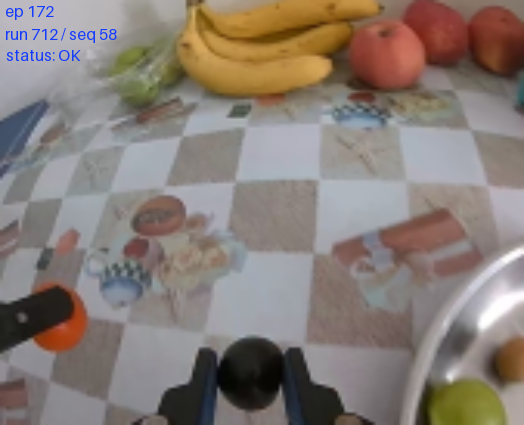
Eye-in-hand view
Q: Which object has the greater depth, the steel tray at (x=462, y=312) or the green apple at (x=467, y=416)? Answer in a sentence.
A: Of the steel tray at (x=462, y=312) and the green apple at (x=467, y=416), the more distant from the viewpoint is the steel tray.
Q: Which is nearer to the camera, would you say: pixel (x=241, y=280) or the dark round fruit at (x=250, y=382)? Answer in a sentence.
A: Between pixel (x=241, y=280) and the dark round fruit at (x=250, y=382), the one closer to the camera is the dark round fruit at (x=250, y=382).
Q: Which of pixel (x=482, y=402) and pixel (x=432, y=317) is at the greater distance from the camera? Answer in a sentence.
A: Given pixel (x=482, y=402) and pixel (x=432, y=317), the farther one from the lens is pixel (x=432, y=317).
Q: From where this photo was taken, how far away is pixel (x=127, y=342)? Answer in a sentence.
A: Pixel (x=127, y=342) lies at roughly 22.5 centimetres from the camera.
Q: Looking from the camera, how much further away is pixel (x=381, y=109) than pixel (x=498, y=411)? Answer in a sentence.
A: The camera's distance to pixel (x=381, y=109) is greater than its distance to pixel (x=498, y=411) by 17.2 centimetres.
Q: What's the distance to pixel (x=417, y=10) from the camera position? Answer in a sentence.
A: The depth at pixel (x=417, y=10) is 29.5 centimetres.
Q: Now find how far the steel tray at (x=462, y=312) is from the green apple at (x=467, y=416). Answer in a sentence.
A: The segment joining the green apple at (x=467, y=416) and the steel tray at (x=462, y=312) has a length of 5.6 centimetres.
